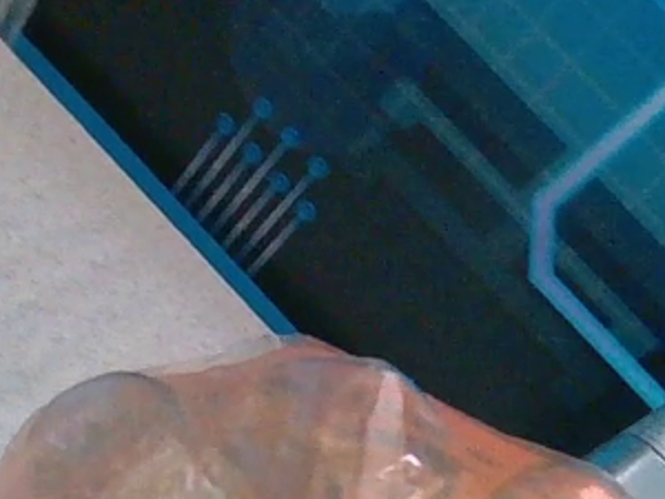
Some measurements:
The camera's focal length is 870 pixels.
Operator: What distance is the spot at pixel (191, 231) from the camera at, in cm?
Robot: 83.4 cm
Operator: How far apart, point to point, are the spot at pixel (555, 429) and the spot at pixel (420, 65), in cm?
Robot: 33.0 cm
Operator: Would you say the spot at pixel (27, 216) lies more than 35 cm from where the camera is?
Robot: Yes
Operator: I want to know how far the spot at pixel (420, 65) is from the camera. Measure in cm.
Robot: 71.4 cm
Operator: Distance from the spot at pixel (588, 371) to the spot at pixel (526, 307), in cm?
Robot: 7.3 cm
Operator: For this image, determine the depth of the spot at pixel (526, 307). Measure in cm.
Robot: 73.6 cm
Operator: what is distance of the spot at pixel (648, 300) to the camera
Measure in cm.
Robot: 69.3 cm
